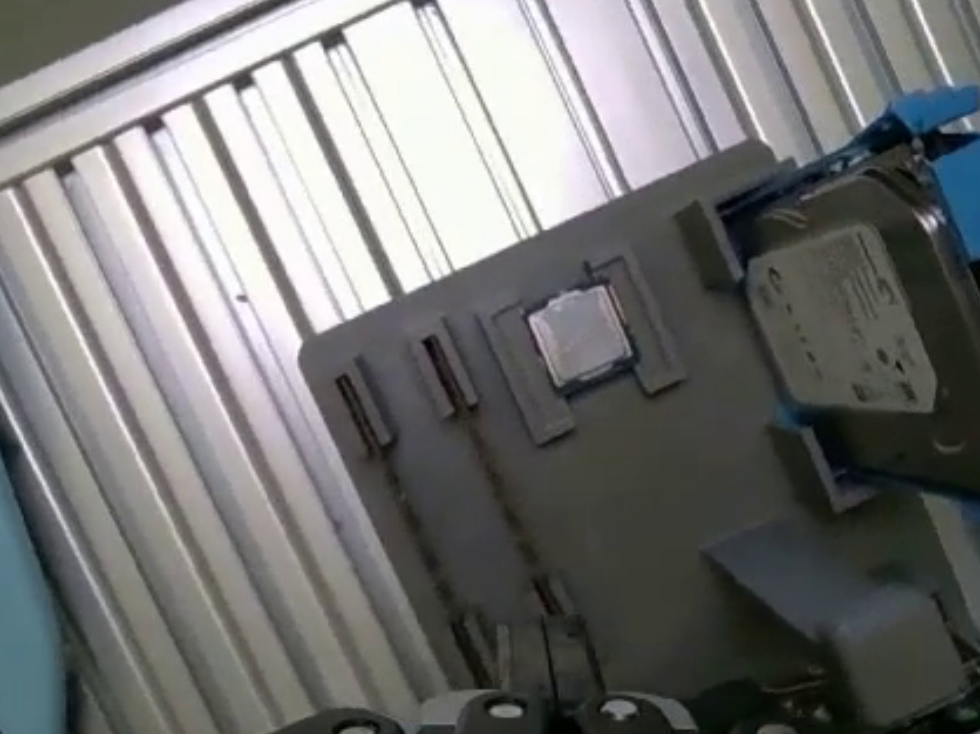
### I need the width of the small square silver chip at <580, 334>. Answer in inches.
1.3 inches

### Tell me how far into the scene the small square silver chip at <580, 334> sits, measured from the camera. Answer in inches.
14.0 inches

